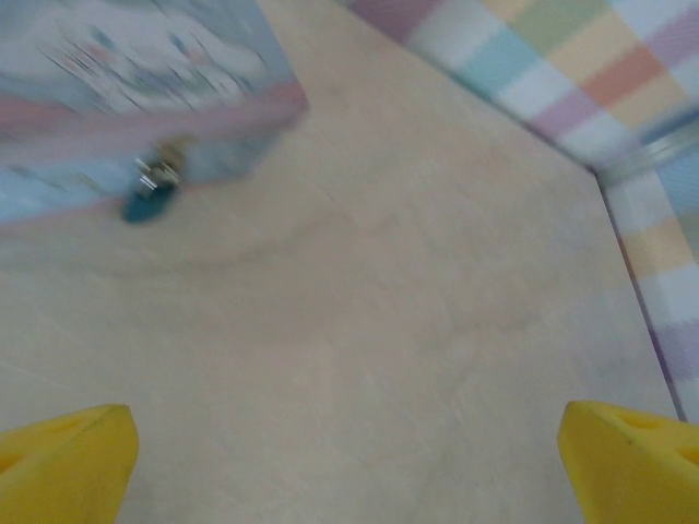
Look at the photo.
How far across, left or right, is the pale blue cartoon-printed tin at (x=121, y=98) from the jaws? In cm, please.
left 9.3cm

How far away from the viewer does the pale blue cartoon-printed tin at (x=121, y=98) sit? In cm, please.
17.7cm

What's the lateral misalignment of the padlock at (x=147, y=199) relative to the jaws? In cm, please.
left 10.1cm

Teleop question: on the wrist feed, do I drive up or down to aim at the pale blue cartoon-printed tin at (x=121, y=98)?
up

Robot, how far forward along the gripper's axis is the padlock at (x=147, y=199) from your fingertips? In cm, please.
14.5cm

